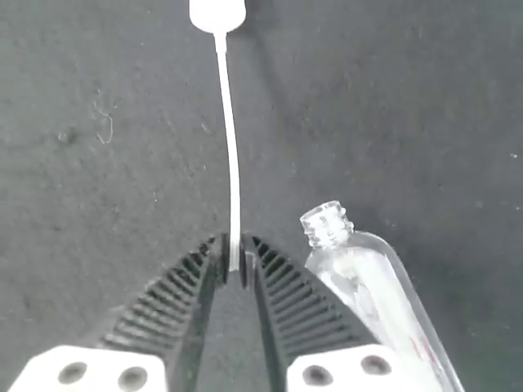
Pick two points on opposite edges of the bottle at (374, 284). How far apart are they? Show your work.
Physical size ≈ 8.7 cm
Opposite edges: (306, 212), (452, 366)
Size in pixels = √((452 − 306)² + (366 − 212)²) = 212 px
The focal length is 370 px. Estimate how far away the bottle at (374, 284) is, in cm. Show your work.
Distance from the camera = focal length × physical size ÷ size in pixels = 370 × 8.7 ÷ 212 = 15.2 cm
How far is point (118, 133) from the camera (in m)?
0.177
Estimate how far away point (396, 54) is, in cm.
16.3
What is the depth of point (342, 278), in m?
0.149
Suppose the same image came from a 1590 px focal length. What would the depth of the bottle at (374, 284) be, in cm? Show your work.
Distance from the camera = focal length × physical size ÷ size in pixels = 1590 × 8.7 ÷ 212 = 65.2 cm
